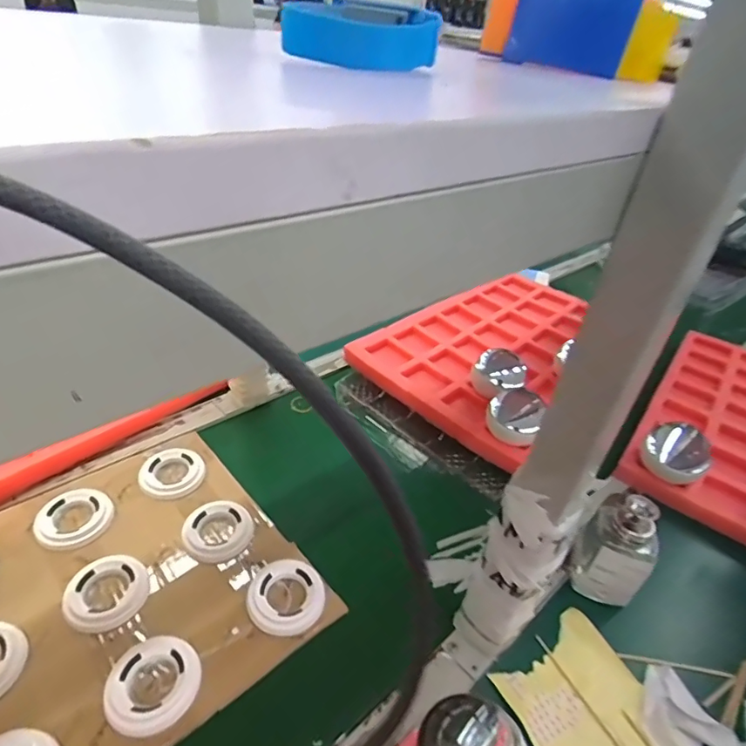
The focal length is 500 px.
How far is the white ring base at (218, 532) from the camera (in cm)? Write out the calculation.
Endpoints: (181, 532), (254, 532)
Physical size: about 7.9 cm
Size in pixels = 254 - 181 = 73 px
Distance = focal length * physical size / size in pixels = 500 * 7.9 / 73 = 54.1 cm
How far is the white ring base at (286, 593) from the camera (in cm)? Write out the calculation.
Endpoints: (245, 598), (326, 598)
Physical size: about 7.7 cm
Size in pixels = 326 - 245 = 81 px
Distance = focal length * physical size / size in pixels = 500 * 7.7 / 81 = 47.5 cm
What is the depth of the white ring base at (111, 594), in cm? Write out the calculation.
Endpoints: (62, 594), (149, 594)
Physical size: about 8.1 cm
Size in pixels = 149 - 62 = 87 px
Distance = focal length * physical size / size in pixels = 500 * 8.1 / 87 = 46.6 cm
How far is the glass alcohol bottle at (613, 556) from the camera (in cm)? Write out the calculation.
Endpoints: (644, 496), (592, 600)
Physical size: about 11.9 cm
Size in pixels = sqrt((644 - 592)^2 + (600 - 496)^2) = 116 px
Distance = focal length * physical size / size in pixels = 500 * 11.9 / 116 = 51.3 cm
